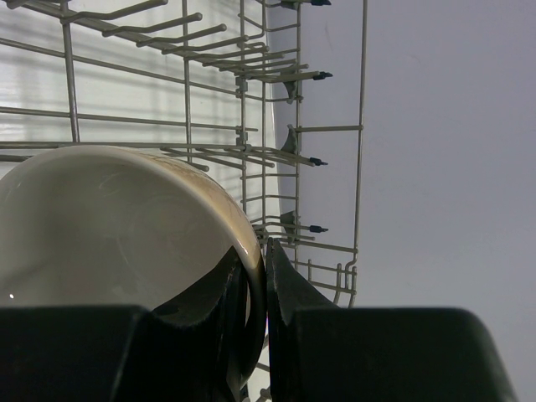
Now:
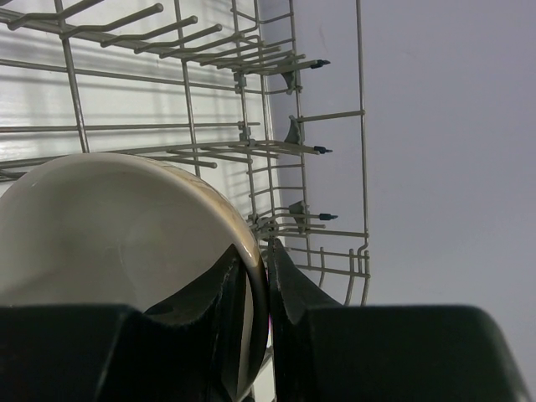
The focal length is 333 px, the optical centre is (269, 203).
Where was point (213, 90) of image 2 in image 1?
[213, 92]
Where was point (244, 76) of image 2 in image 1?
[246, 81]
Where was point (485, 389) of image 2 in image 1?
on the gripper
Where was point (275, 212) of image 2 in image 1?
[265, 220]
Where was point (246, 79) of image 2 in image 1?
[248, 84]
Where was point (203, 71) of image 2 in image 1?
[205, 72]
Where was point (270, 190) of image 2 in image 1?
[262, 198]
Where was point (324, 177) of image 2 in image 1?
[317, 188]
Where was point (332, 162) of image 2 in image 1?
[327, 174]
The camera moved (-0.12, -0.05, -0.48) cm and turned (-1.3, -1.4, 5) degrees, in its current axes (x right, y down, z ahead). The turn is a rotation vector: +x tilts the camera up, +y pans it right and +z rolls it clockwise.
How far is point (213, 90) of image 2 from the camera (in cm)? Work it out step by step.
Same point in image 1: (213, 92)
Lens distortion: small
Corrected for the turn = (213, 92) rotated by (1.3, 1.4, -5) degrees = (211, 89)
Shift in x = 211 - 213 = -2 px, too small to triangulate
Depth ≈ 37.8 cm
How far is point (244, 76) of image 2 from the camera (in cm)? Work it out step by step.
Same point in image 1: (246, 81)
Lens distortion: small
Corrected for the turn = (246, 81) rotated by (1.3, 1.4, -5) degrees = (243, 75)
Shift in x = 243 - 244 = -1 px, too small to triangulate
Depth ≈ 41.3 cm
